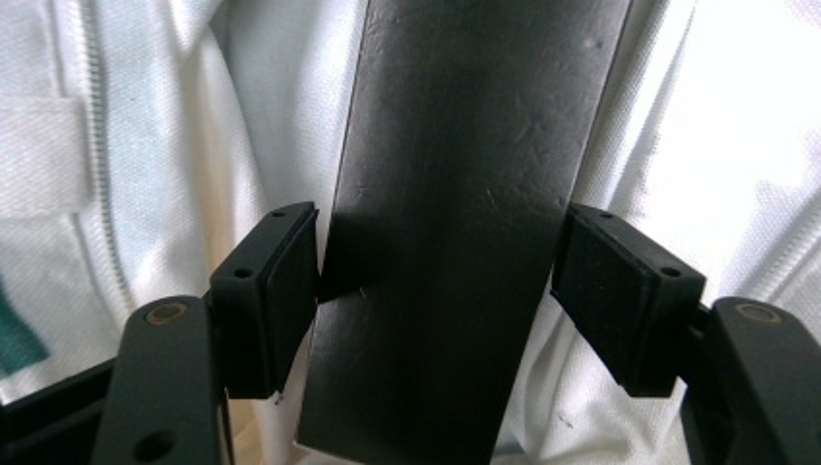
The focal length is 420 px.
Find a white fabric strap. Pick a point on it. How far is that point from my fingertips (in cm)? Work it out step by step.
Where the fingertips would meet: pixel (447, 239), depth ≈ 11.2 cm
White fabric strap: pixel (43, 165), depth ≈ 8.5 cm
Forward = object depth − fingertip depth = 8.5 − 11.2 = -2.7 cm
Right of the fingertips ≈ -8.5 cm
Down from the fingertips ≈ -1.6 cm
Straight-line distance = √(forward² + right² + down²) = √((-2.7)² + (-8.5)² + (-1.6)²) = 9.1 cm
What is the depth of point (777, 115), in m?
0.10
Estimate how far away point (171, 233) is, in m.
0.11
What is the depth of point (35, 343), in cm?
8.1
